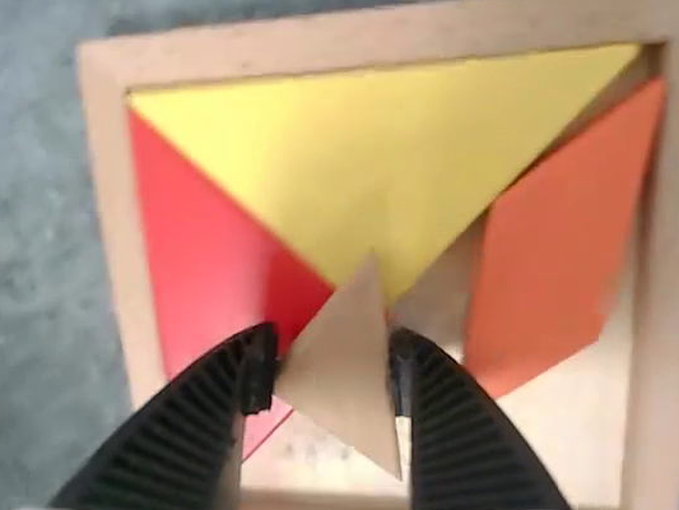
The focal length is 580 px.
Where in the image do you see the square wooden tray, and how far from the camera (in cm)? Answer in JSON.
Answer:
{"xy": [103, 202], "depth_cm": 13.5}

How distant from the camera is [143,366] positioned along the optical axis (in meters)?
0.14

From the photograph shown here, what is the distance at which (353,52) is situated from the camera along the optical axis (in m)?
0.11

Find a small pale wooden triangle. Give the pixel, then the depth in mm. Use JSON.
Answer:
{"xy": [348, 385], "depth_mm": 119}

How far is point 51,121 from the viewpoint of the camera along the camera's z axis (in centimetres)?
14.2

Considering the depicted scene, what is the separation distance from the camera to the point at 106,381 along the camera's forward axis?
15.9cm

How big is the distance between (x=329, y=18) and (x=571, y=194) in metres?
0.06

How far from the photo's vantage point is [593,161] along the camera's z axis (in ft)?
0.35

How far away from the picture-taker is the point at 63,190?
14.6cm

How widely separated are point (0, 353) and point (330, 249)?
0.11 m

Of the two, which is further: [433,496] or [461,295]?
[461,295]

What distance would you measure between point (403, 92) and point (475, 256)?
3.9 cm

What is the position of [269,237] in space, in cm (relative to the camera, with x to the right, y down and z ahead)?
(-1.5, -0.4, 12.7)

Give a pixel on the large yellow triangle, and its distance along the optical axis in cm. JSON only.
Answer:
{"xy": [384, 162], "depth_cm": 11.7}

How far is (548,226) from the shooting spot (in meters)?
0.11

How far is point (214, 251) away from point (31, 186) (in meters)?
0.06

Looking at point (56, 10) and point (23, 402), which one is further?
point (23, 402)

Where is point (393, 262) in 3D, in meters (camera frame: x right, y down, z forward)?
(0.011, 0.001, 0.122)

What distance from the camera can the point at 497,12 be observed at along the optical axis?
0.348 ft

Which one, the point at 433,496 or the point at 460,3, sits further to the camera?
the point at 460,3
